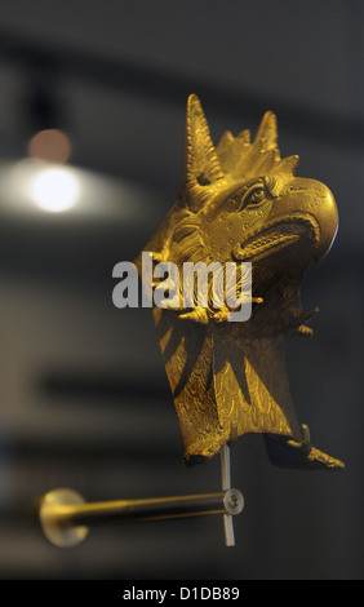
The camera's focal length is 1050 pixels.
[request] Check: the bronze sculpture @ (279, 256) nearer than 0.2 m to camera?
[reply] No.
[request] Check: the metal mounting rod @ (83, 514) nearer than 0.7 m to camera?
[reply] Yes.
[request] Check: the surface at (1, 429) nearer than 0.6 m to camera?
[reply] Yes.
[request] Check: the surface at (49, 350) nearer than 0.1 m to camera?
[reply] No.
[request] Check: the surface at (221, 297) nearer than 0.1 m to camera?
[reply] No.
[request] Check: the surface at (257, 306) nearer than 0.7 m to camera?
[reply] Yes.
